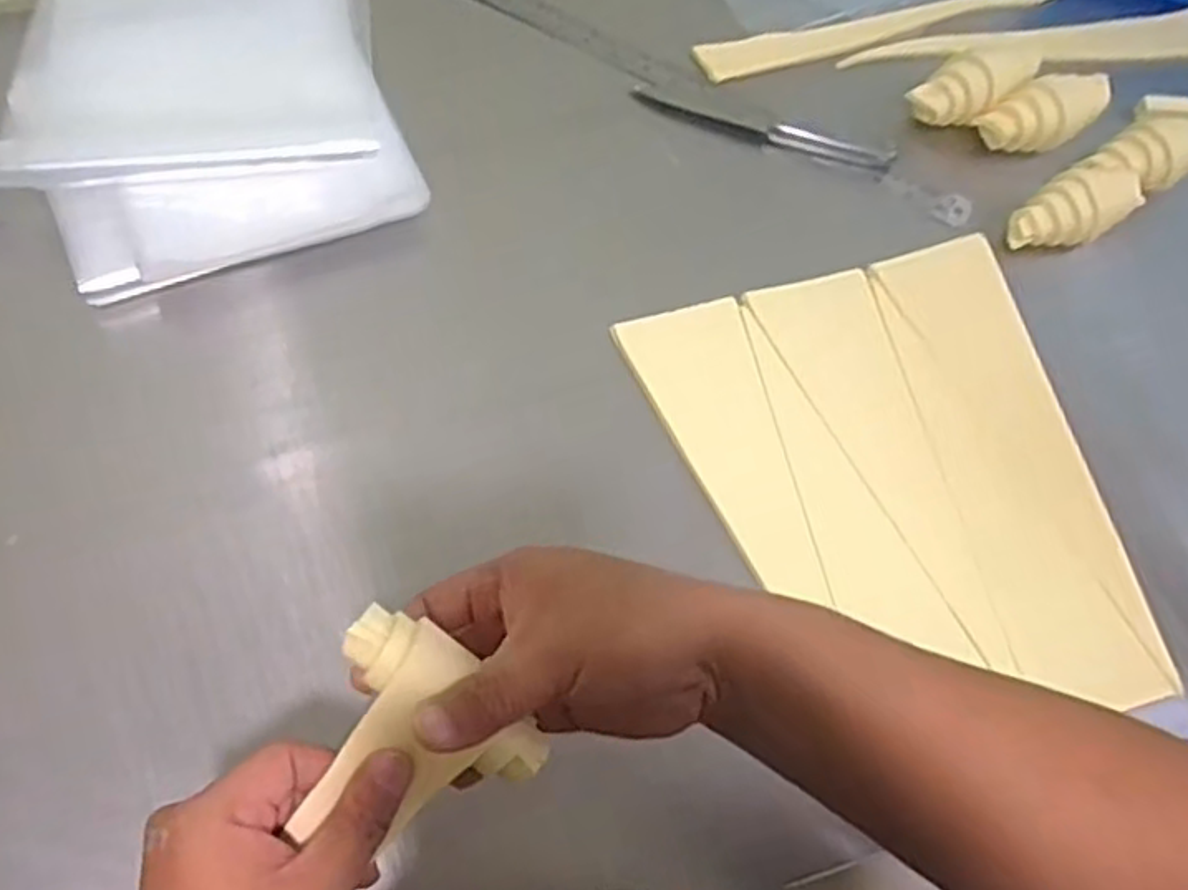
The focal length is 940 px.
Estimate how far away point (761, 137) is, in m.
0.727
